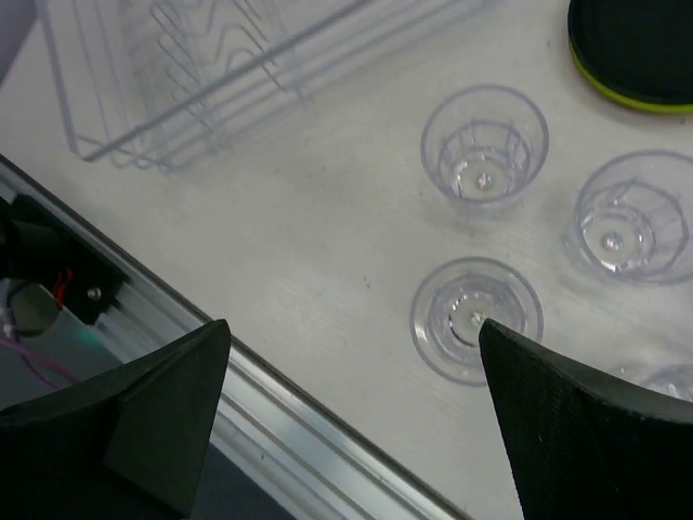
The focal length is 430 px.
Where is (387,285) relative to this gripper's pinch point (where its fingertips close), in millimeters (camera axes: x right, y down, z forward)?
(30, -1, 232)

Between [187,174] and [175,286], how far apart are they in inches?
4.72

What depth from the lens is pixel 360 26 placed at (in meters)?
0.415

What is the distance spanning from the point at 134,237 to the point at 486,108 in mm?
385

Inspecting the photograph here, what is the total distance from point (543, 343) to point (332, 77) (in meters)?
0.312

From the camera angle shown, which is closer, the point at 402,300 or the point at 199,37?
the point at 402,300

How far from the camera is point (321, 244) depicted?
0.403 m

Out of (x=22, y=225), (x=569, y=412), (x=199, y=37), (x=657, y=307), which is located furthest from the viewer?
(x=199, y=37)

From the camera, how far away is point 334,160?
0.409 m

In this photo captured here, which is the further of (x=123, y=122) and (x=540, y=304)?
(x=123, y=122)

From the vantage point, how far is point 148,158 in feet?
1.549

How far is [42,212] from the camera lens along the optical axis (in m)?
0.482

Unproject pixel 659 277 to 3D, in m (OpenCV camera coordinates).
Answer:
(0.232, 0.008, 0.321)

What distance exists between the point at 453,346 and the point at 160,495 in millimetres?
291

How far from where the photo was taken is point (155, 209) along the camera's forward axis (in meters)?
0.463

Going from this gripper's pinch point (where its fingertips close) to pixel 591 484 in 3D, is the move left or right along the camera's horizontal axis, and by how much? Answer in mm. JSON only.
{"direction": "right", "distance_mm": 46}

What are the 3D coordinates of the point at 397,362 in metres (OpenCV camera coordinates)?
(0.037, 0.083, 0.371)

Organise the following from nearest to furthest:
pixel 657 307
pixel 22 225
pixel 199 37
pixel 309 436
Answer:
pixel 657 307, pixel 309 436, pixel 22 225, pixel 199 37

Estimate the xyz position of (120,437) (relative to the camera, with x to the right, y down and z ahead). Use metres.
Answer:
(-0.046, 0.033, 0.082)

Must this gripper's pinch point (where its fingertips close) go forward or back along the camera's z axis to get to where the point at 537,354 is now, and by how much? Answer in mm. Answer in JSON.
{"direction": "back", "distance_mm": 41}

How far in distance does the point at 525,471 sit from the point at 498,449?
0.850 ft

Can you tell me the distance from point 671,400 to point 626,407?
0.54 inches

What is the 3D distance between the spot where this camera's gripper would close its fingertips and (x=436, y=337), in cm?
23.0

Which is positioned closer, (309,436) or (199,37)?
(309,436)

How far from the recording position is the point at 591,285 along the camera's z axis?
334mm

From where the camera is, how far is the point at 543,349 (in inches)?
4.52

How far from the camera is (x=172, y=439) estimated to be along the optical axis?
10.5cm
